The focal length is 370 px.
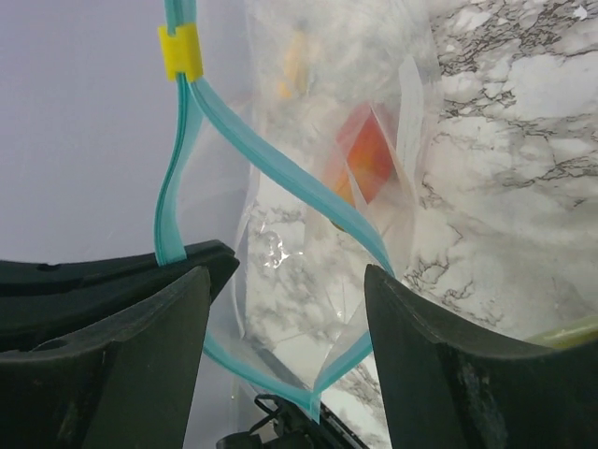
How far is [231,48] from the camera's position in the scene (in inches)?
24.30

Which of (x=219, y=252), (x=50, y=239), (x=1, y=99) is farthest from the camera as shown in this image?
(x=50, y=239)

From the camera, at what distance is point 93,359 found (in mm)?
66

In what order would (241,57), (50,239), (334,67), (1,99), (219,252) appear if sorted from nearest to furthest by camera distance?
(219,252), (334,67), (1,99), (50,239), (241,57)

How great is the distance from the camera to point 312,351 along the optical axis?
1.572 ft

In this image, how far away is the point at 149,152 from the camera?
22.79 inches

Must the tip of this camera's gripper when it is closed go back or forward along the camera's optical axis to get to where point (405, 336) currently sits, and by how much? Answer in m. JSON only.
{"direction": "back", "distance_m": 0.059}

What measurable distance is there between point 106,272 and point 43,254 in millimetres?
468

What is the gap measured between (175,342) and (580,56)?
26.8 cm

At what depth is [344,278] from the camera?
41.6cm

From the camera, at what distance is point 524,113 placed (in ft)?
0.802

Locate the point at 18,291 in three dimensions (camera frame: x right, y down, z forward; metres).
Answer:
(-0.111, 0.025, 0.142)

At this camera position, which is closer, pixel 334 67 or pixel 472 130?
pixel 472 130

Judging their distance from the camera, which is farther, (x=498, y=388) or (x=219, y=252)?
(x=219, y=252)

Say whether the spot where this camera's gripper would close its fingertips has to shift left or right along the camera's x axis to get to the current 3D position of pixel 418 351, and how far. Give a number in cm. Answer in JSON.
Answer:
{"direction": "right", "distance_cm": 3.2}

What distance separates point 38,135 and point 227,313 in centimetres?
42.3

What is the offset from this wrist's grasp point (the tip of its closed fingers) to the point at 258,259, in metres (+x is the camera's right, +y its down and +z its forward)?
(-0.065, 0.035, 0.456)

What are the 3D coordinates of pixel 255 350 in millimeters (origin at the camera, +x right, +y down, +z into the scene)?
(-80, 214, 635)

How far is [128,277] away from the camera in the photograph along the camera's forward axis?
16.1 cm

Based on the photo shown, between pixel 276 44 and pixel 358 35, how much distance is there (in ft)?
0.604

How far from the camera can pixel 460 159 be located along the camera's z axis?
0.942 feet

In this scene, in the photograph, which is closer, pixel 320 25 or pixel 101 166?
pixel 320 25

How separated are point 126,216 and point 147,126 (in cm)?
14.5

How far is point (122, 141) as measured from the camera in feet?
1.827

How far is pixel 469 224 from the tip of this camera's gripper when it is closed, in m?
0.193

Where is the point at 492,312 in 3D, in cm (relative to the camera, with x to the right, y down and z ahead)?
(14.2, 6.4, 27.0)

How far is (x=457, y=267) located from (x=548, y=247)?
2.76 inches
